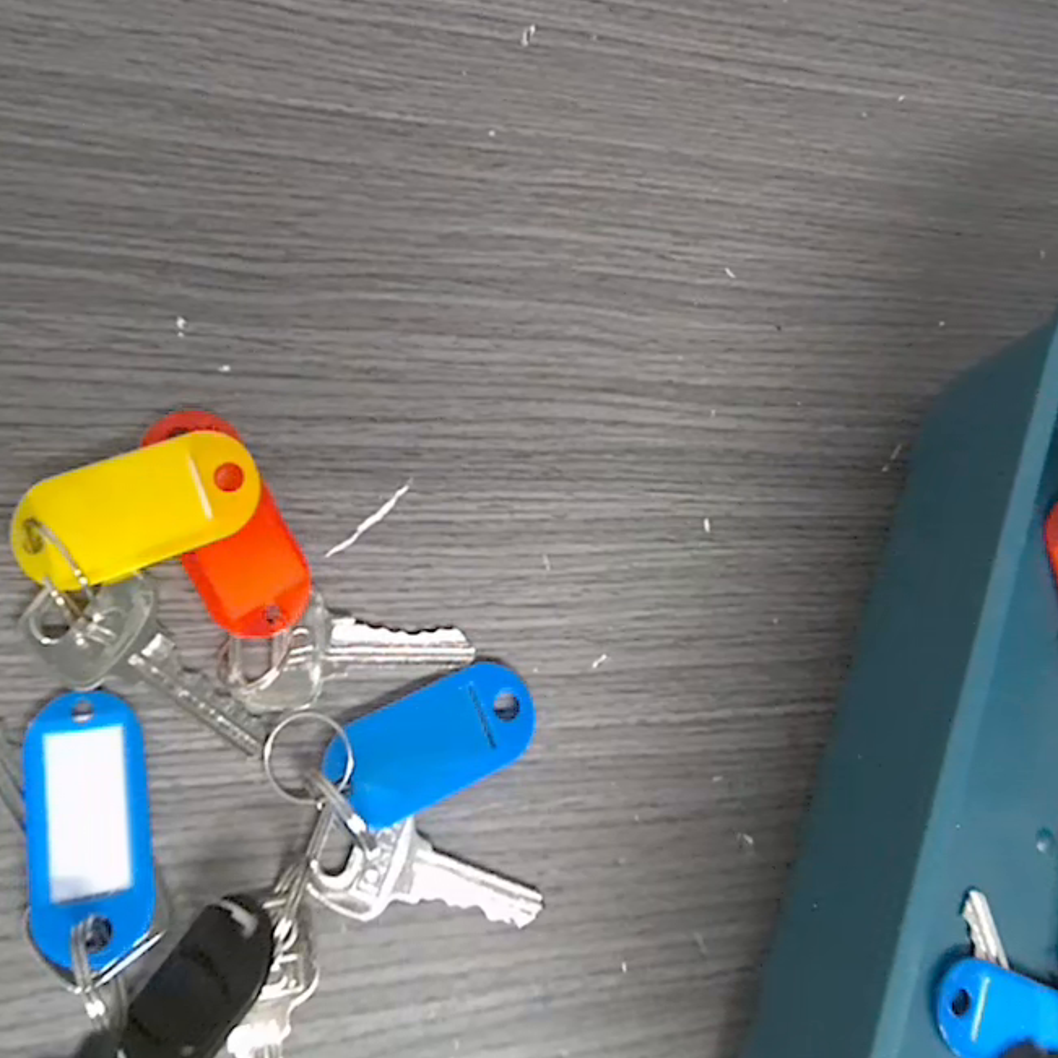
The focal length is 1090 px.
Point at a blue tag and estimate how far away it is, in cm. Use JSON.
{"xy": [452, 727], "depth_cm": 23.8}
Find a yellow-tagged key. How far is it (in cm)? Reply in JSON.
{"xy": [148, 504], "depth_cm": 22.0}
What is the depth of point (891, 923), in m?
0.20
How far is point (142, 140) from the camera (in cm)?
24.2
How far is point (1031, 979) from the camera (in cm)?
26.7
